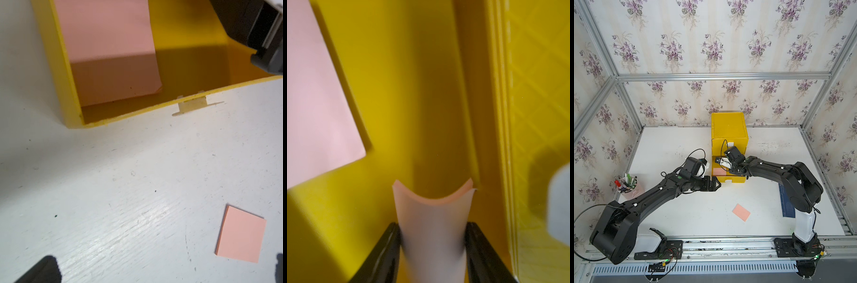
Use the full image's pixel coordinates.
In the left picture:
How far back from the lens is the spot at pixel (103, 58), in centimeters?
17.6 cm or so.

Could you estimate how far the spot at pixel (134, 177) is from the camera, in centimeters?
Maybe 18.9 cm.

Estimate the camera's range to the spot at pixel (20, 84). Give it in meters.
0.156 m, roughly.

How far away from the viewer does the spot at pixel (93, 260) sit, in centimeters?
It's about 17.6 cm away.

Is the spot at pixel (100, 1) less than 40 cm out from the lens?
yes

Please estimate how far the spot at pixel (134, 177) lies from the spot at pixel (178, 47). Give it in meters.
Just about 0.123 m.

